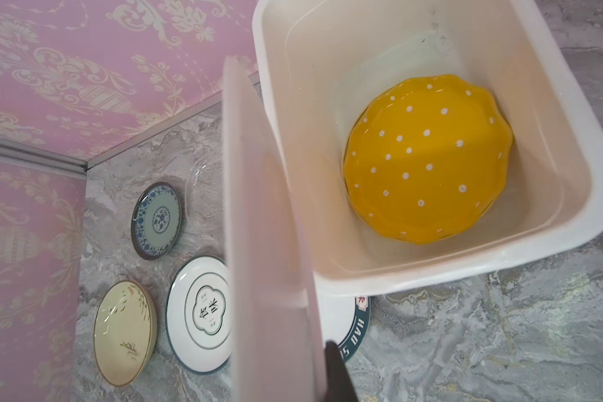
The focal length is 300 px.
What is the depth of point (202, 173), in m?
0.599
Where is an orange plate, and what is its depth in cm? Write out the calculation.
Location: (424, 161)
Endpoints: (411, 243), (442, 75)
Apparent span = sqrt((442 - 411)^2 + (243 - 75)^2) = 171 px
Real span ≈ 19.4 cm
Depth = focal length * real span / apparent span = 300 * 19.4 / 171 = 34.0 cm
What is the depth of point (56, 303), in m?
0.743
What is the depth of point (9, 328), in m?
0.659
